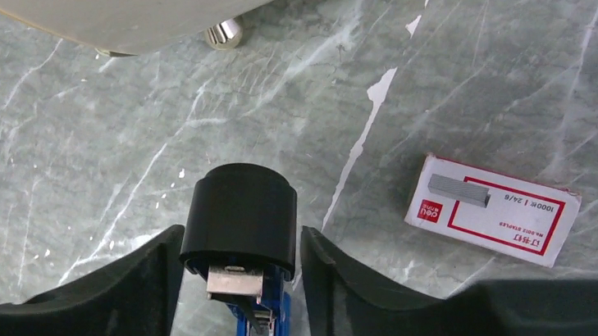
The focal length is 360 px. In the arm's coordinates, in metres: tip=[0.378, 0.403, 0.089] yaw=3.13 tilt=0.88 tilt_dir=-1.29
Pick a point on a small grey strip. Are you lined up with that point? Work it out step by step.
Small grey strip: at (471, 193)
Going straight down, the gripper lands at: (242, 234)
Gap right in the image ≈ 0.097 m
Gap up in the image ≈ 0.016 m
Image right, in the arm's axes = (cos(yaw), sin(yaw)) = (cos(3.13), sin(3.13)) = (-1.000, 0.012)
Image up, in the arm's axes = (-sin(yaw), cos(yaw)) = (-0.012, -1.000)
Move = gap right × image right + gap up × image up = 0.097 × (-1.000, 0.012) + 0.016 × (-0.012, -1.000) = (-0.097, -0.015) m
Target = tip + move = (0.378, 0.403) + (-0.097, -0.015) = (0.281, 0.388) m
Length of the move = √((-0.097)² + (-0.015)²) = 0.098 m
Lined up (within 0.02 m)? 0.098 ≥ 0.02, so no
